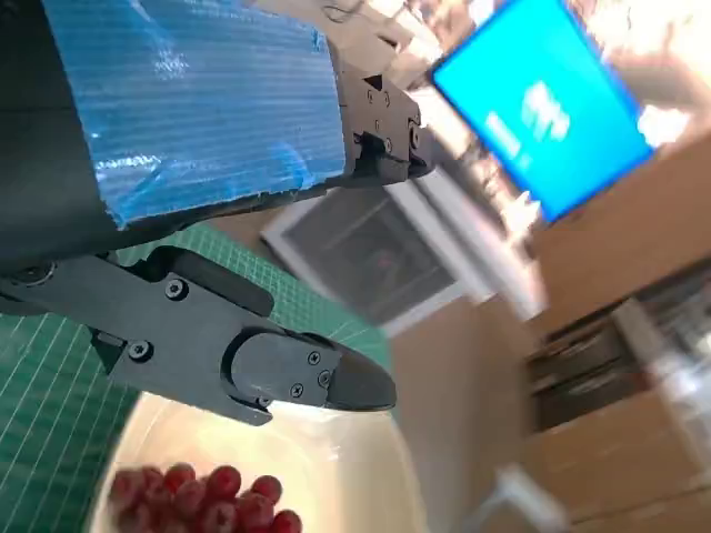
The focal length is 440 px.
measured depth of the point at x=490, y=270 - 1.33 m
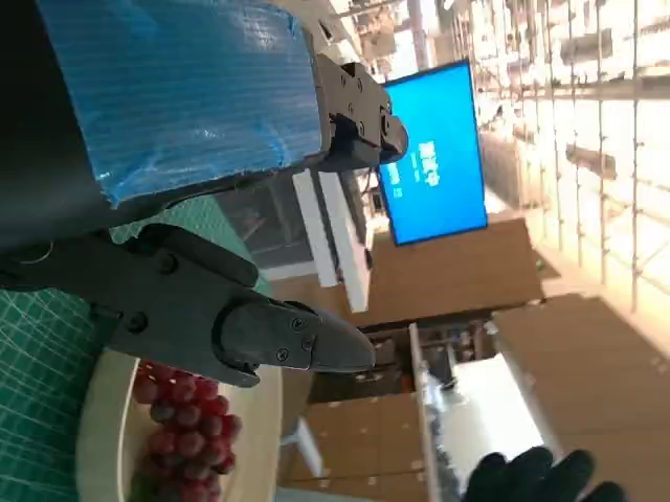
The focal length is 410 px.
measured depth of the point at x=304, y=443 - 0.99 m
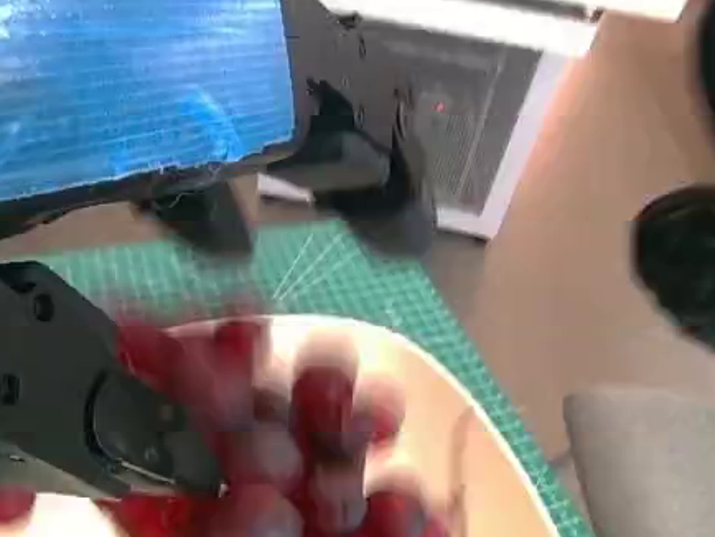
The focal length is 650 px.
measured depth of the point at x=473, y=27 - 1.22 m
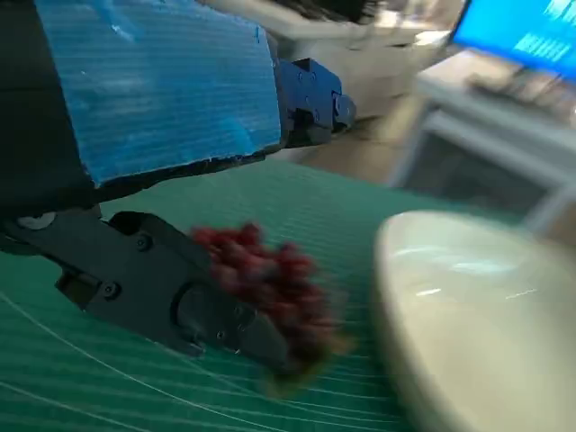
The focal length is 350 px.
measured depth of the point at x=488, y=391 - 0.26 m
